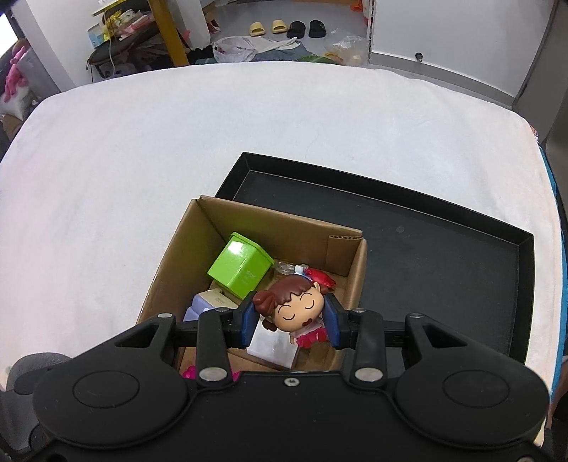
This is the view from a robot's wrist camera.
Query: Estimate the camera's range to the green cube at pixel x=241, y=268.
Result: 0.24m
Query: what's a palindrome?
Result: A palindrome is a word or phrase that reads the same forwards and backwards, like "level".
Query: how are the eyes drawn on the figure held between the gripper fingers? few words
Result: closed, thin dark curved lines
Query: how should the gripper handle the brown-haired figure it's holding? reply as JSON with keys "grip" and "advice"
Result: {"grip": "gentle", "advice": "hold it steady and lift it straight up clear of the box walls before moving sideways"}
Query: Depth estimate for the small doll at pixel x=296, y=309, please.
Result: 0.12m
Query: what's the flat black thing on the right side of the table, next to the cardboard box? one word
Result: Tray
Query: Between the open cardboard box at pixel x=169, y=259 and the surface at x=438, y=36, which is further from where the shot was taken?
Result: the surface at x=438, y=36
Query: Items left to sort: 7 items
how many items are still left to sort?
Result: There are 7 items left to sort.
